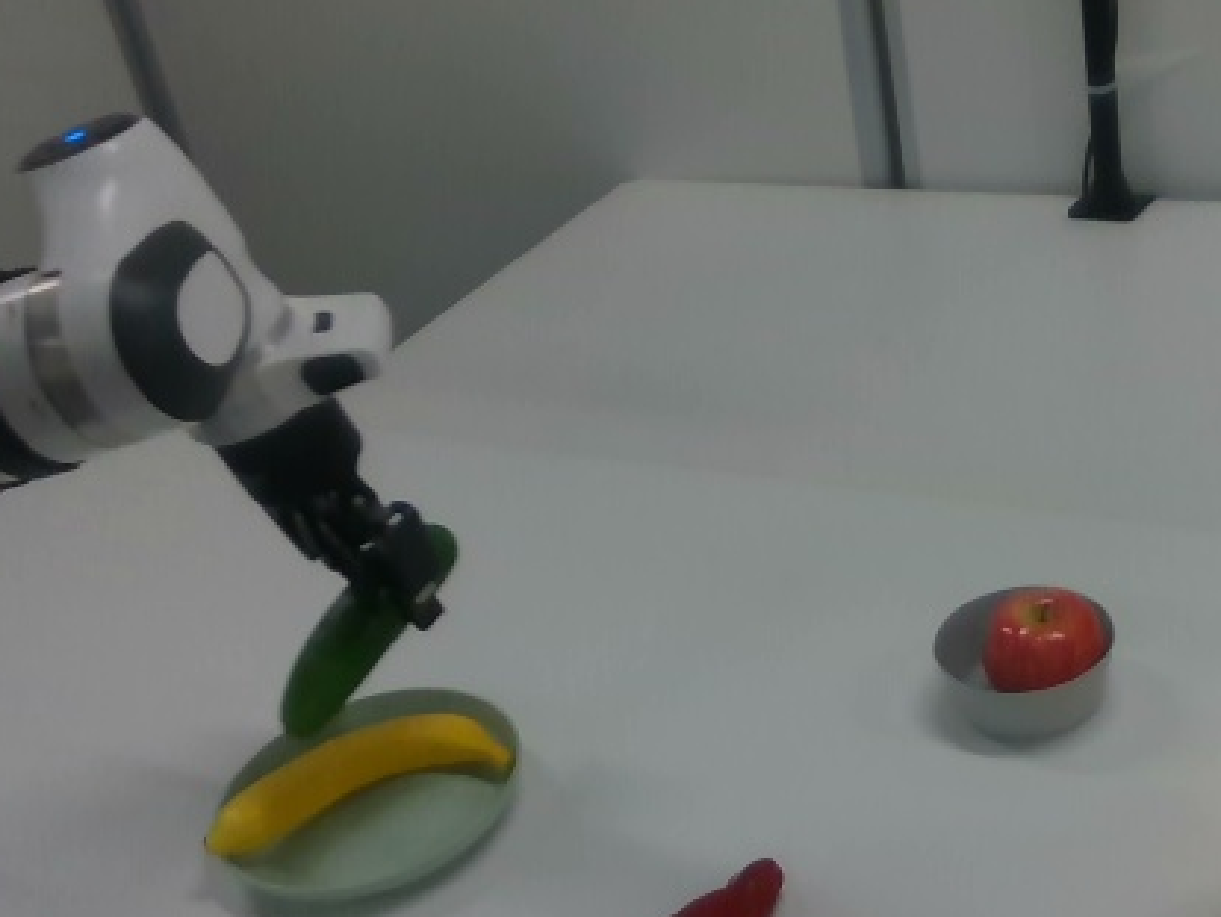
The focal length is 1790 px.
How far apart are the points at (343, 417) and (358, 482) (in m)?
0.039
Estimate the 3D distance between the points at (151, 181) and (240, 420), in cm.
14.2
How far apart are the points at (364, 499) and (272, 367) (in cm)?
10.9
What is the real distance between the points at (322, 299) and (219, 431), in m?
0.098
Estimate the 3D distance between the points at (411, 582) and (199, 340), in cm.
23.6
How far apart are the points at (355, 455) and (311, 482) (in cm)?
3.3
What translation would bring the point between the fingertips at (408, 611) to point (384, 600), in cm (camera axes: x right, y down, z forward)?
-1.9, -0.7, 1.3
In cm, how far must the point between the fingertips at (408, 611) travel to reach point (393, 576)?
6.2
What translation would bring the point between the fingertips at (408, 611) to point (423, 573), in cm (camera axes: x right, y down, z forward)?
2.5, -2.5, -6.4
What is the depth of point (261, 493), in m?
1.048
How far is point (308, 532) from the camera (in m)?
1.108
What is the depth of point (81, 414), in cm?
88.2
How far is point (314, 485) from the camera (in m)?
1.046
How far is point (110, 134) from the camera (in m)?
0.915
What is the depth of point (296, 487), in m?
1.043
